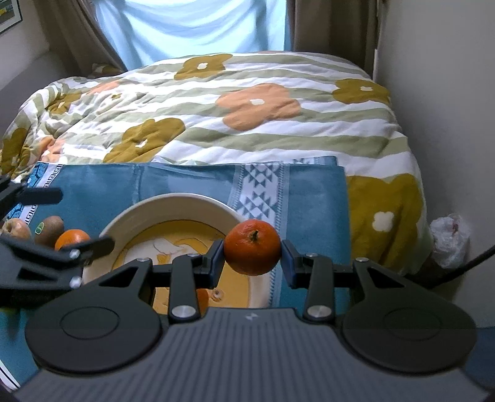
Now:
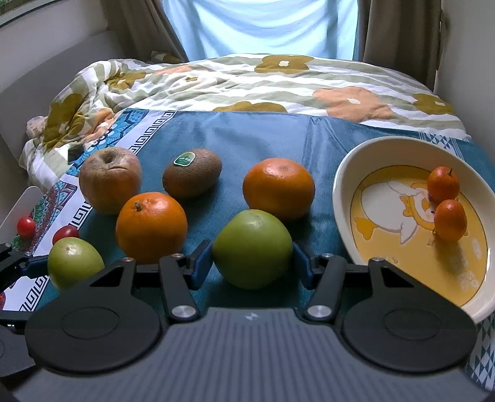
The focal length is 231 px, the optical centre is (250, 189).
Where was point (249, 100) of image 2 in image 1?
[154, 118]
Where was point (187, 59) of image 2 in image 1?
[125, 68]
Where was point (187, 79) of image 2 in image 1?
[113, 97]
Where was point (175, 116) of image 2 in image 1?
[61, 170]
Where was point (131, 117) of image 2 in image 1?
[38, 171]
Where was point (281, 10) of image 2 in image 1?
[207, 7]
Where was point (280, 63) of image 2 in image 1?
[199, 66]
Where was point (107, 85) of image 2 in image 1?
[47, 112]
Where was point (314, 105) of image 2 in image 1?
[213, 113]
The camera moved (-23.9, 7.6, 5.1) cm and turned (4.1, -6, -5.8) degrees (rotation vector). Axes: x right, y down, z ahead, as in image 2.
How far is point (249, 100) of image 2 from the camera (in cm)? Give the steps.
In image 1: (154, 118)
Lens distortion: too large to triangulate
Estimated depth ≈ 77.5 cm
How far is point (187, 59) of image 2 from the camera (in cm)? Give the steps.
In image 1: (125, 68)
Lens distortion: too large to triangulate
Estimated depth ≈ 154.2 cm
